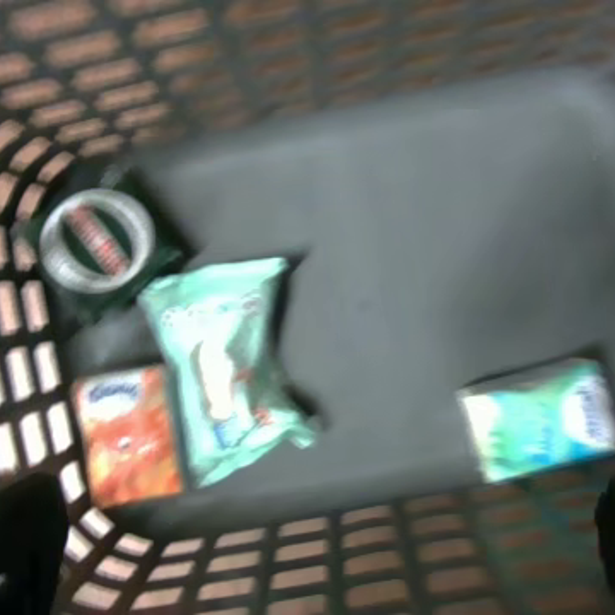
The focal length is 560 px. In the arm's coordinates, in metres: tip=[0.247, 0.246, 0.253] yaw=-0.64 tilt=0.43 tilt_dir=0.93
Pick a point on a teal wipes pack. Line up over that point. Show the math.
Teal wipes pack: pixel (207, 306)
Where the gripper would land: (324, 355)
Error right in the picture ≈ -0.064 m
Error up in the picture ≈ 0.029 m
Picture right, in the arm's axes = (cos(yaw), sin(yaw)) = (cos(-0.64), sin(-0.64)) = (0.802, -0.597)
Picture up, in the arm's axes = (-sin(yaw), cos(yaw)) = (0.597, 0.802)
Move = error right × picture right + error up × picture up = -0.064 × (0.802, -0.597) + 0.029 × (0.597, 0.802) = (-0.034, 0.061) m
Goal = tip + move = (0.247, 0.246) + (-0.034, 0.061) = (0.213, 0.307) m
Distance to move = √((-0.034)² + 0.061²) = 0.070 m
Already lined up (within 0.02 m)? 0.070 ≥ 0.02, so no
